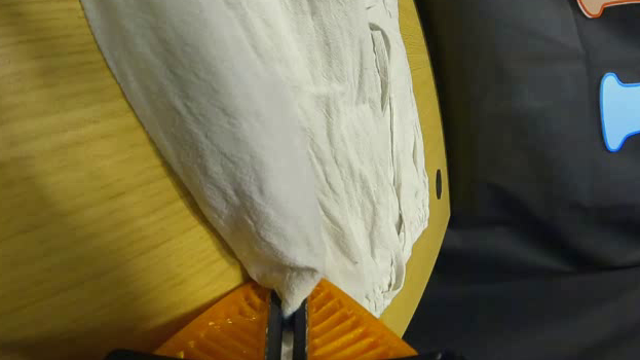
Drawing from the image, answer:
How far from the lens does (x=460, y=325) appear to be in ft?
2.403

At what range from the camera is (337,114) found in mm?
173

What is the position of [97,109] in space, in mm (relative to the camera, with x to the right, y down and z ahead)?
(-65, -21, 78)

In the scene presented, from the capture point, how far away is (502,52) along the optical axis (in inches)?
20.73

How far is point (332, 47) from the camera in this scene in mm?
165

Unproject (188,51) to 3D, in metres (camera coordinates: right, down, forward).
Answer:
(-0.041, -0.045, 0.091)

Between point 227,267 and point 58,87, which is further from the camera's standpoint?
point 227,267

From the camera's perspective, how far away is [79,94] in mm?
73

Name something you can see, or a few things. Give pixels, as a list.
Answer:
- trousers (240, 33)

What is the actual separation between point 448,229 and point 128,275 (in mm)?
780

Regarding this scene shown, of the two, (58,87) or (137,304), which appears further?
(137,304)

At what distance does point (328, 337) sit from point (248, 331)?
2.6 centimetres

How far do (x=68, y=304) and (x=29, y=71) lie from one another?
77 mm

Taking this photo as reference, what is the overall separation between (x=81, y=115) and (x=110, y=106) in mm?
10

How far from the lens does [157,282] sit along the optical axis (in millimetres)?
97

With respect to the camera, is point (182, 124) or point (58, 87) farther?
point (182, 124)

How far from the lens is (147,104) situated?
3.63 inches

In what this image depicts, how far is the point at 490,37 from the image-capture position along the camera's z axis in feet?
1.724
